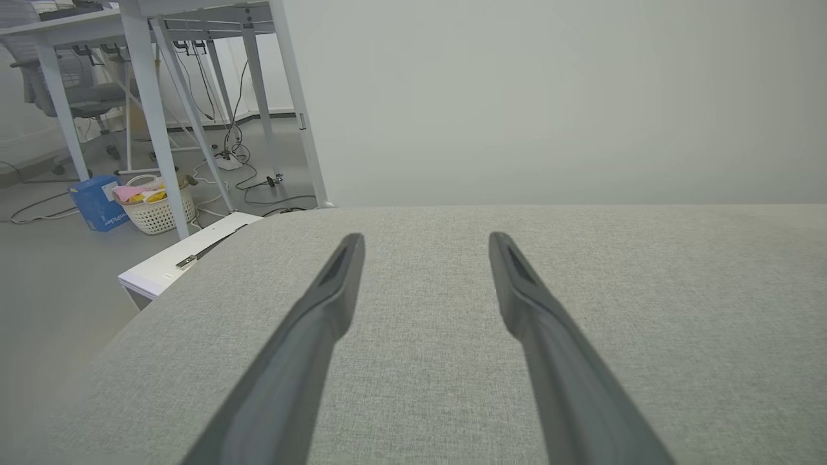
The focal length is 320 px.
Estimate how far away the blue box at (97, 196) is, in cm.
135.2
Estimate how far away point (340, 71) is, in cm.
61.7
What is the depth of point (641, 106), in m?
0.56
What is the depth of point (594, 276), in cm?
29.7
